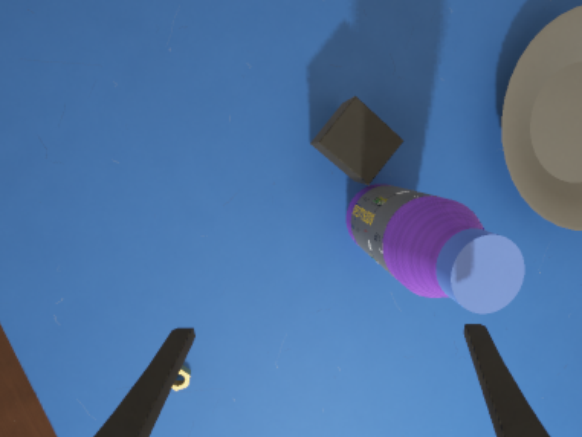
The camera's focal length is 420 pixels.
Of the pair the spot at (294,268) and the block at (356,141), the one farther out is the spot at (294,268).
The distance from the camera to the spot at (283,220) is 27.7 centimeters.
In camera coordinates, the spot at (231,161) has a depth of 26.9 centimeters.
